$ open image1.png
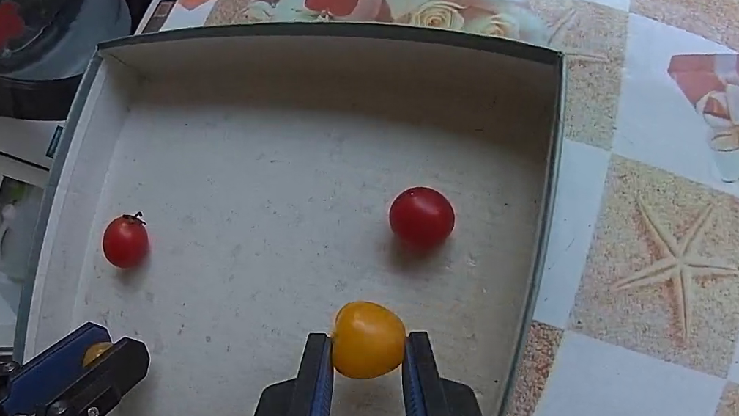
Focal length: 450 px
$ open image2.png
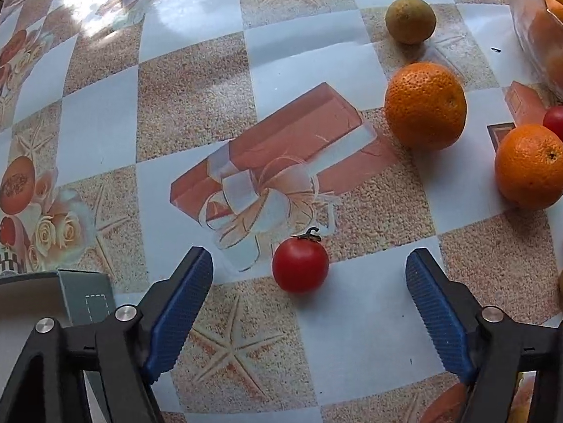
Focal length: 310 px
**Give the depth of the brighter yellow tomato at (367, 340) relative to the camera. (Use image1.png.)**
113mm

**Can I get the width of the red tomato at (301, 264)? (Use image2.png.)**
22mm

